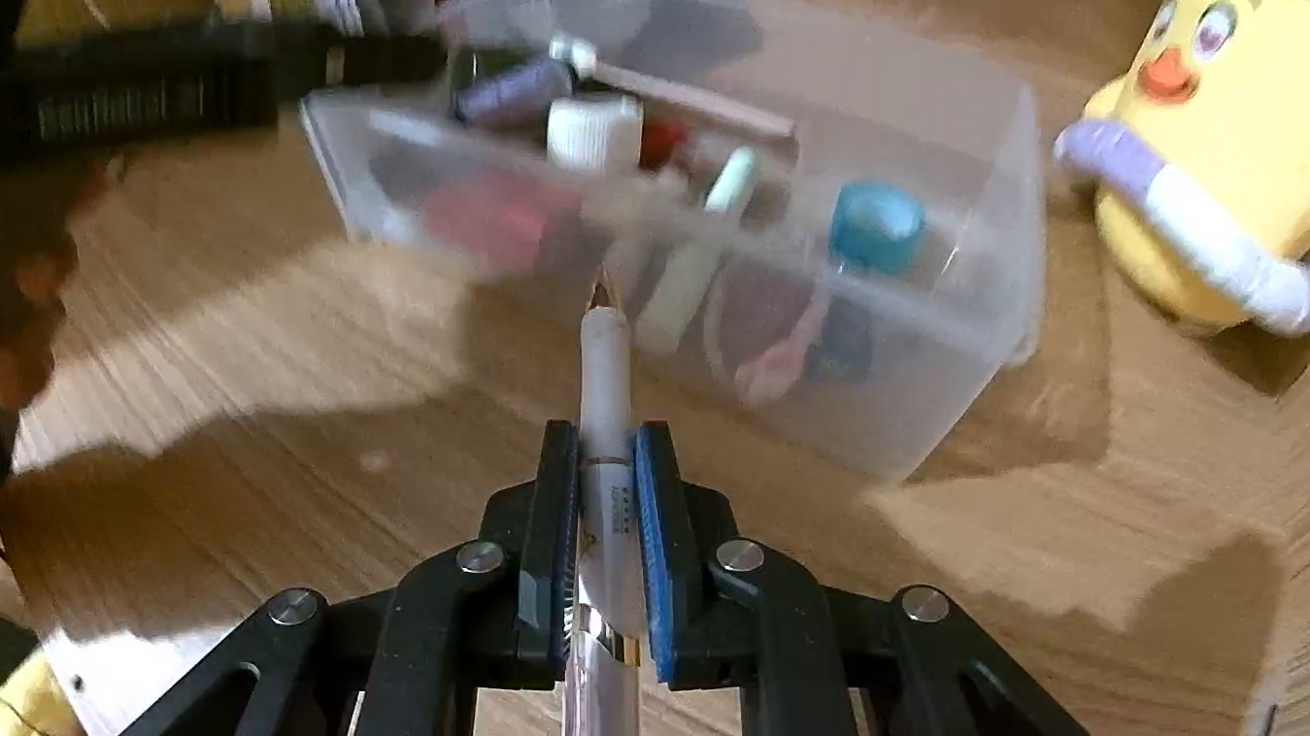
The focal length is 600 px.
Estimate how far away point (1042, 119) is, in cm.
28.6
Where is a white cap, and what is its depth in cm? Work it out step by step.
Pixel: (595, 132)
Opposite edges: (547, 134), (641, 134)
Size in the image = 641 - 547 = 94 px
True size: about 3.8 cm
Distance from the camera = focal length * true size / size in the image = 600 * 3.8 / 94 = 24.3 cm
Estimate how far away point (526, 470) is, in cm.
17.8
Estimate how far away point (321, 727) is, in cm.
5.2
